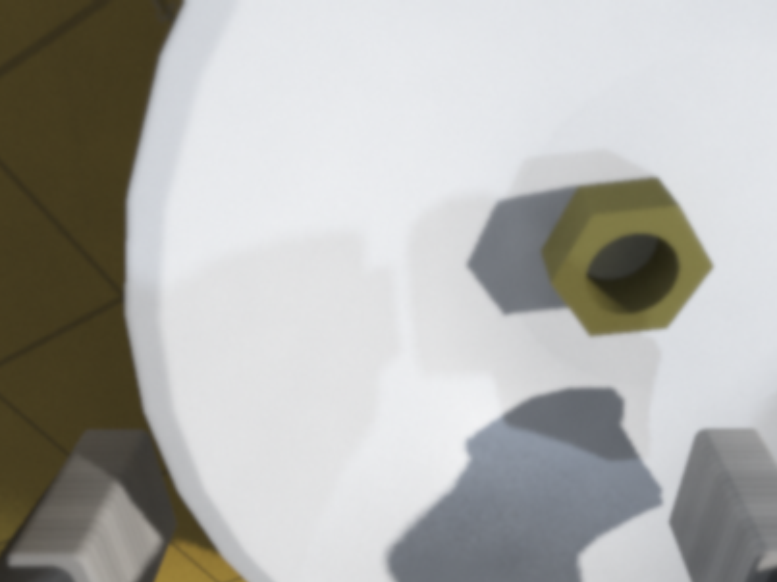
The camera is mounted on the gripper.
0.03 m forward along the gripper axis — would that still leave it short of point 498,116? No
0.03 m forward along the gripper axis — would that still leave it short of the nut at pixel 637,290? No
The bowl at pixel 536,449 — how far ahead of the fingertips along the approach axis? The bowl at pixel 536,449: 0.010 m.
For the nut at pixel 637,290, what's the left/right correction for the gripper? About 0.032 m right, I think.
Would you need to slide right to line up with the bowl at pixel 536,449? Yes
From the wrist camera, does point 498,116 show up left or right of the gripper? Right, I think.
